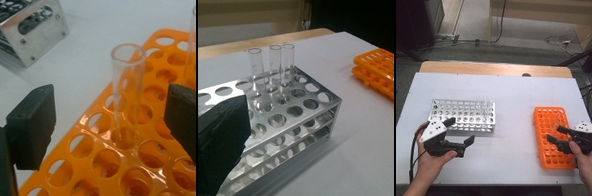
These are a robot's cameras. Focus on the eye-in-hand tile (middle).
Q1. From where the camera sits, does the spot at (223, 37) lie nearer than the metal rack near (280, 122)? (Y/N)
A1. N.

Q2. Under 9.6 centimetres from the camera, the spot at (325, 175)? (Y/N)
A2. N.

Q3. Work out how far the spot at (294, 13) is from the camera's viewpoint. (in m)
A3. 1.797 metres.

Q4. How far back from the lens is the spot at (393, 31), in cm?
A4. 106.6 centimetres.

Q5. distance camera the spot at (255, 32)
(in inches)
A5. 85.3 inches.

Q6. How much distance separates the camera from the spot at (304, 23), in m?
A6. 1.859 metres.

